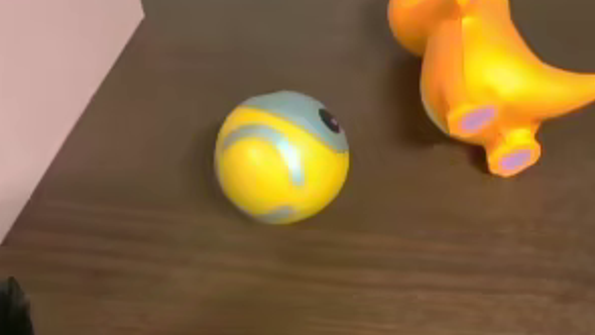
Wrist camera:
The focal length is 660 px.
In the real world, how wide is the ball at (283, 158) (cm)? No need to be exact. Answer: 6 centimeters
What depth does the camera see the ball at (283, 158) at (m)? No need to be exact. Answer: 0.28 meters
